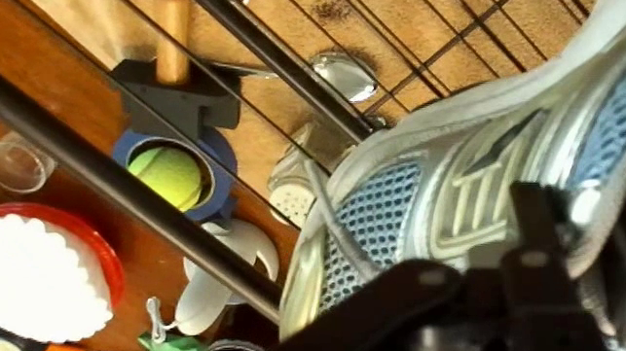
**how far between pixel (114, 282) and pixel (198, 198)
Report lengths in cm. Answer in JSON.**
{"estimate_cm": 13}

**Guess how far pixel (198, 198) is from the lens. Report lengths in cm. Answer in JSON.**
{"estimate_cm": 68}

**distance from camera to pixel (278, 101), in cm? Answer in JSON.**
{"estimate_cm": 63}

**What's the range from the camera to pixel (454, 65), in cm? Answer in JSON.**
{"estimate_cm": 58}

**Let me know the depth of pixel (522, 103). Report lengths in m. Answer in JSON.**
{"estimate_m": 0.17}

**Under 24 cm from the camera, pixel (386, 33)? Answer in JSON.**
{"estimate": false}

